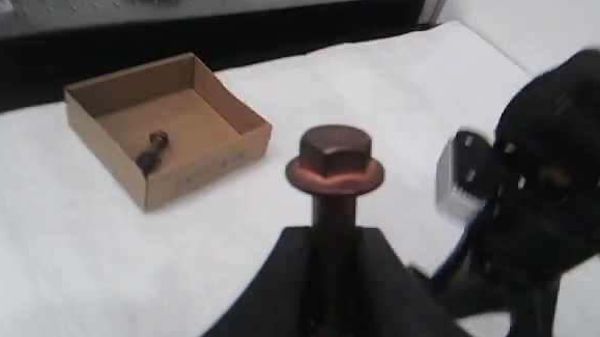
1. Looking at the picture, what's the actual width of the cardboard box at (x=174, y=95)?
Around 14.5 cm.
2. How far back from the lens is the cardboard box at (x=174, y=95)?
Around 57.1 cm.
